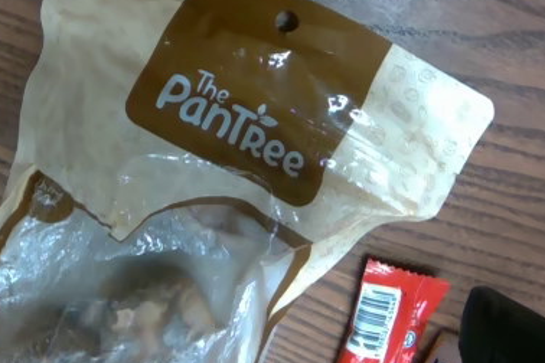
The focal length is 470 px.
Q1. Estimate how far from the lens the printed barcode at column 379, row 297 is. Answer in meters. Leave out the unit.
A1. 0.188

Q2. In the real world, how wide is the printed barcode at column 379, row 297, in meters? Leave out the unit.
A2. 0.015

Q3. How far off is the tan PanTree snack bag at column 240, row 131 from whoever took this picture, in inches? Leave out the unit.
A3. 6.0

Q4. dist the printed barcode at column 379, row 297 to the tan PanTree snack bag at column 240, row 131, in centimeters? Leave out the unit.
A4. 9.5

